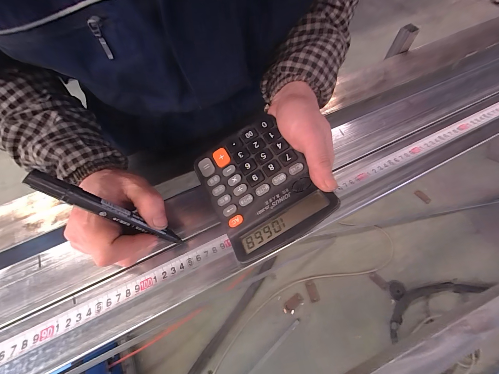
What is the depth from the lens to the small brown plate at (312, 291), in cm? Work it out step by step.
Opposite edges: (308, 280), (316, 302)
True size across the view ≈ 10.8 cm
Apparent size = √((316 - 308)² + (302 - 280)²) = 23 px
Focal length ≈ 230 px
Depth = focal length × true size / apparent size = 230 × 10.8 / 23 = 108.0 cm
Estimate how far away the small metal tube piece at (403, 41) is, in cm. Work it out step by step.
Opposite edges: (410, 23), (390, 57)
True size across the view ≈ 9.3 cm
Apparent size = √((410 - 390)² + (57 - 23)²) = 39 px
Depth = focal length × true size / apparent size = 230 × 9.3 / 39 = 54.8 cm
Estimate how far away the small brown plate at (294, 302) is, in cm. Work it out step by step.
Opposite edges: (285, 310), (301, 295)
True size across the view ≈ 10.0 cm
Apparent size = √((301 - 285)² + (310 - 295)²) = 22 px
Depth = focal length × true size / apparent size = 230 × 10.0 / 22 = 104.5 cm
